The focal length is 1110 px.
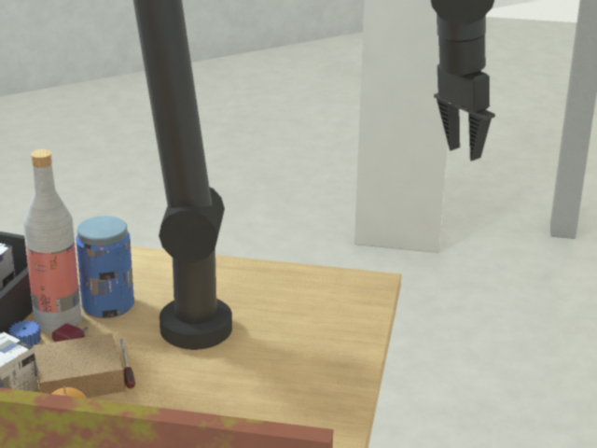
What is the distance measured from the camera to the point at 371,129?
3.442 m

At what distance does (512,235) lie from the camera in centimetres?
371.1

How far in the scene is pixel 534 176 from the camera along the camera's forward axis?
4.124 meters

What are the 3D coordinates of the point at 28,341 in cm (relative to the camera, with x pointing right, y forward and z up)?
(-42.6, 175.7, -18.5)

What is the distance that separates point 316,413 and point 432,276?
188.7 centimetres

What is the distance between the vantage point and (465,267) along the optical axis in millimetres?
3518

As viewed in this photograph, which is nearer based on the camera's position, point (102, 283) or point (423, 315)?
point (102, 283)

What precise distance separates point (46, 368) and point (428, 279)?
77.34 inches

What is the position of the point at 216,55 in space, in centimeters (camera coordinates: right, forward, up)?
(-38.5, 525.1, 79.4)

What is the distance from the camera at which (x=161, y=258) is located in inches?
79.68

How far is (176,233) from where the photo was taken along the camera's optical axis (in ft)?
5.496

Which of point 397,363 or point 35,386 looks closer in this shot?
point 35,386

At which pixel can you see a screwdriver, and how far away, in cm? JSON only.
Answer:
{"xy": [127, 370], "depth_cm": 168.8}

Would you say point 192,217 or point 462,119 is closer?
point 192,217

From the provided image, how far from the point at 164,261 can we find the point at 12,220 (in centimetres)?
189.4

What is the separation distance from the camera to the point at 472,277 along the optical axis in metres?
3.462

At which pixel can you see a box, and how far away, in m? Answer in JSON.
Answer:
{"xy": [80, 366], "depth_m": 1.648}

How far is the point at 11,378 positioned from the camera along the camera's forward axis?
161.3 centimetres

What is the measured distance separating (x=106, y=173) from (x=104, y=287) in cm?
234.9
